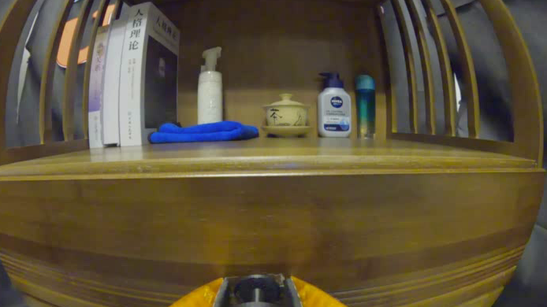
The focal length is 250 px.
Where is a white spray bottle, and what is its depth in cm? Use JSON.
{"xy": [209, 87], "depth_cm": 40.7}
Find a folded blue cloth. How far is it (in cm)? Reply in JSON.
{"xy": [202, 131], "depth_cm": 33.7}
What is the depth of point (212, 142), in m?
0.31
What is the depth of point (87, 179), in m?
0.12
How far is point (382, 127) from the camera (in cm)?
46.6
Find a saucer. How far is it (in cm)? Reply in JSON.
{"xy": [287, 132], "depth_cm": 39.8}
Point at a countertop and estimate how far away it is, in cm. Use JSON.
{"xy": [262, 158], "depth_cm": 12.6}
